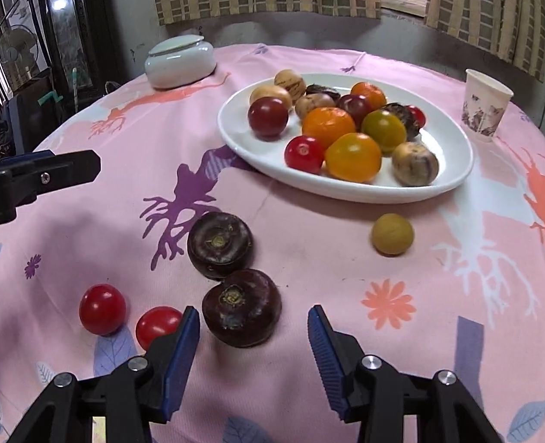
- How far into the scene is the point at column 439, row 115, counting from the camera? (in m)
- 0.248 m
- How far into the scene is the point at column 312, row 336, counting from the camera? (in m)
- 0.110 m
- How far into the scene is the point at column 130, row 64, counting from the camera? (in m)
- 1.182 m
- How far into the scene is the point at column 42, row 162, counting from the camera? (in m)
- 0.091 m
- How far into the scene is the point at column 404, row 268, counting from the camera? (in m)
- 0.155 m
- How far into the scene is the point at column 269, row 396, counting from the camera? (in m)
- 0.111 m
